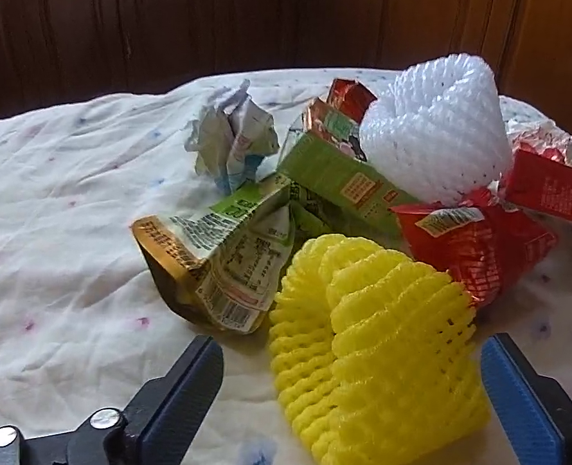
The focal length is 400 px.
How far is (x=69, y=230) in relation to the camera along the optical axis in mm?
237

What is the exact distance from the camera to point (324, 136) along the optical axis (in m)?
0.199

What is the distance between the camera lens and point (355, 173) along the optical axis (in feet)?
0.670

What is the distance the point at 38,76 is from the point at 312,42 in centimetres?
104.6

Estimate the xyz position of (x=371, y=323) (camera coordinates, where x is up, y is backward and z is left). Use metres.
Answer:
(-0.026, -0.110, -0.024)

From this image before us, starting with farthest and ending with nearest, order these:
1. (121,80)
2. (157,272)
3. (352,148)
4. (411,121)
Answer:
1. (121,80)
2. (352,148)
3. (157,272)
4. (411,121)

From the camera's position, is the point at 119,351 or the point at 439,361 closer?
the point at 439,361

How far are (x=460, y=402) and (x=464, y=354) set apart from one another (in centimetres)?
2.0

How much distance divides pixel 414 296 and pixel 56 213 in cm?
24.5

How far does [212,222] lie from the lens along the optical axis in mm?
211

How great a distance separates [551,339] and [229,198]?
199 millimetres

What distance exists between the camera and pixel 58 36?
3.573 feet

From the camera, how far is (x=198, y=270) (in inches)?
6.62

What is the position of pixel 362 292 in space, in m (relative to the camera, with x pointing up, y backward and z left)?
(-0.018, -0.115, -0.023)

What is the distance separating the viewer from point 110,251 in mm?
222

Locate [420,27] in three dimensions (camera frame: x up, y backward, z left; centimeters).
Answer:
(55.5, -92.3, -34.3)

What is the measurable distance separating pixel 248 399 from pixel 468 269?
11.4 cm

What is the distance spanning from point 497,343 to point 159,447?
0.091m

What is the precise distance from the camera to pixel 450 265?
0.568 ft

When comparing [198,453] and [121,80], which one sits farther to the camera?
[121,80]

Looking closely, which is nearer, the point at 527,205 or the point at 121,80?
the point at 527,205

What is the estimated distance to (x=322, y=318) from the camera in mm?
163

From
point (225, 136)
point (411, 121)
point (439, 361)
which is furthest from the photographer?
point (225, 136)
